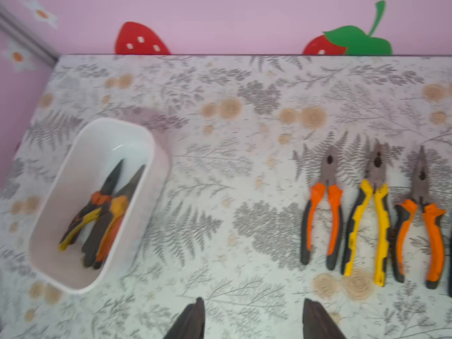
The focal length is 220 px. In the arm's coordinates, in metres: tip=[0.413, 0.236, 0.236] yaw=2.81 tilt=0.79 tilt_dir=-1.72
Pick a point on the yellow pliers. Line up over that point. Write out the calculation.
Yellow pliers: pixel (374, 185)
Where the gripper would land: (281, 283)
Gap right in the picture ~ 0.131 m
Gap up in the picture ~ 0.119 m
Picture right, in the arm's axes = (cos(yaw), sin(yaw)) = (cos(2.81), sin(2.81)) = (-0.946, 0.326)
Picture up, in the arm's axes = (-sin(yaw), cos(yaw)) = (-0.326, -0.946)
Move = gap right * picture right + gap up * picture up = 0.131 * (-0.946, 0.326) + 0.119 * (-0.326, -0.946) = (-0.163, -0.070) m
New position = tip + move = (0.413, 0.236) + (-0.163, -0.070) = (0.250, 0.166) m
Distance to move = sqrt((-0.163)**2 + (-0.070)**2) = 0.177 m
Lined up before the move (within 0.02 m)? 0.177 >= 0.02, so no
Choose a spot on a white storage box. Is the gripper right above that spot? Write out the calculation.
White storage box: pixel (111, 140)
Where the gripper would land: (281, 283)
Gap right in the picture ~ -0.307 m
Gap up in the picture ~ 0.229 m
Picture right, in the arm's axes = (cos(yaw), sin(yaw)) = (cos(2.81), sin(2.81)) = (-0.946, 0.326)
Picture up, in the arm's axes = (-sin(yaw), cos(yaw)) = (-0.326, -0.946)
Move = gap right * picture right + gap up * picture up = -0.307 * (-0.946, 0.326) + 0.229 * (-0.326, -0.946) = (0.216, -0.317) m
New position = tip + move = (0.413, 0.236) + (0.216, -0.317) = (0.629, -0.081) m
Distance to move = sqrt(0.216**2 + (-0.317)**2) = 0.384 m
Lined up (within 0.02 m)? 0.384 >= 0.02, so no
